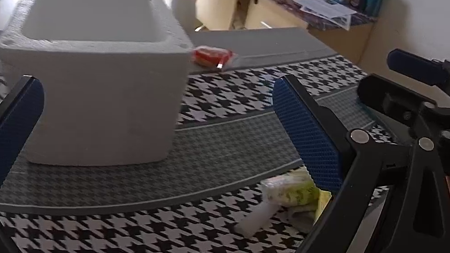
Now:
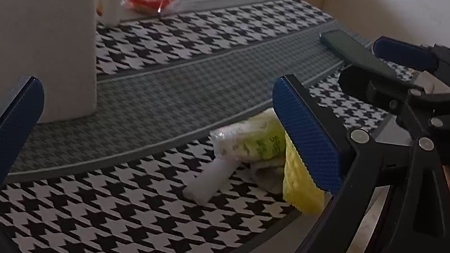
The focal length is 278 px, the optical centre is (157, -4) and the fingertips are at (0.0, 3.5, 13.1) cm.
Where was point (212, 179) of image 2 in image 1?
[258, 218]
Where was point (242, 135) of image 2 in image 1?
[287, 185]
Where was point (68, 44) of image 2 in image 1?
[159, 107]
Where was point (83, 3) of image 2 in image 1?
[178, 78]
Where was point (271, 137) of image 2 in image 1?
[308, 188]
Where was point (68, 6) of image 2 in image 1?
[165, 80]
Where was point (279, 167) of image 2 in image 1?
[311, 211]
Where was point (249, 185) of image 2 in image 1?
[285, 225]
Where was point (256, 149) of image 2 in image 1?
[296, 196]
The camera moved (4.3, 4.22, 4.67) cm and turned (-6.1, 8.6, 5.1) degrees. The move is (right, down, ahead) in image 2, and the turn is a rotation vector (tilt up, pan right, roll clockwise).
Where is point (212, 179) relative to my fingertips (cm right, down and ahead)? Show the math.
Match in image 1: (258, 218)
Lens distortion: too large to triangulate
Depth by eye: about 19.1 cm
Right of the camera: about 4.6 cm
Down from the camera: about 15.1 cm
From the fingertips = (right, down, depth) - fingertips = (4.6, 15.1, 19.1) - (0.0, 3.5, 13.1) = (4.6, 11.6, 6.0) cm
Between the fingers? no
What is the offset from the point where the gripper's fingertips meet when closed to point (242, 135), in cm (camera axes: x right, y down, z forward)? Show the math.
Match in image 1: (287, 185)
Lens distortion: too large to triangulate
Depth by eye: about 20.7 cm
Right of the camera: about 7.2 cm
Down from the camera: about 11.7 cm
From the fingertips = (right, down, depth) - fingertips = (7.2, 11.7, 20.7) - (0.0, 3.5, 13.1) = (7.2, 8.2, 7.6) cm
Between the fingers? no
